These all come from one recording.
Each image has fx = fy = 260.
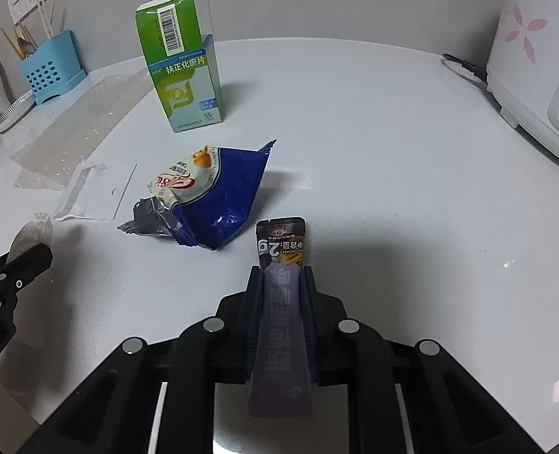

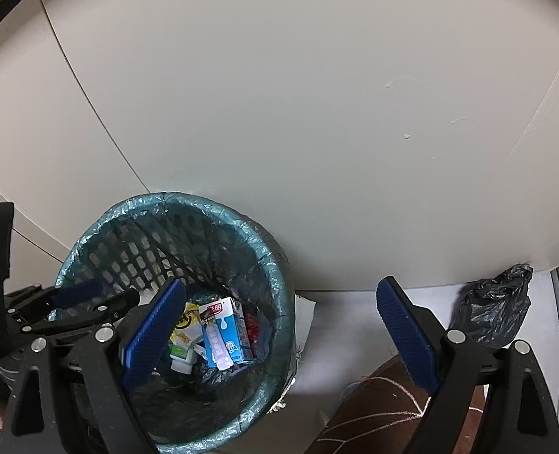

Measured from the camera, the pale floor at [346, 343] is sixty-two centimetres away.
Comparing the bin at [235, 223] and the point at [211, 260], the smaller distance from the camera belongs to the bin at [235, 223].
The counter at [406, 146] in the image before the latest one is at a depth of nineteen centimetres.
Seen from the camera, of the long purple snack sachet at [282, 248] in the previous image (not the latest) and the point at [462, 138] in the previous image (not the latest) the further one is the point at [462, 138] in the previous image (not the latest).
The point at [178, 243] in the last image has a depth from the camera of thirty-four centimetres.
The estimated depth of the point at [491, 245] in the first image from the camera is fourteen centimetres.
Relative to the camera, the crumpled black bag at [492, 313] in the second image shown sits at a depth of fifty-one centimetres.
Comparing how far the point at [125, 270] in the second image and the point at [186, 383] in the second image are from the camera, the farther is the point at [186, 383] in the second image.
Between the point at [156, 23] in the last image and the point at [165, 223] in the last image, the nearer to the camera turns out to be the point at [156, 23] in the last image.
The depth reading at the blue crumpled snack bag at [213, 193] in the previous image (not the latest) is fourteen centimetres.
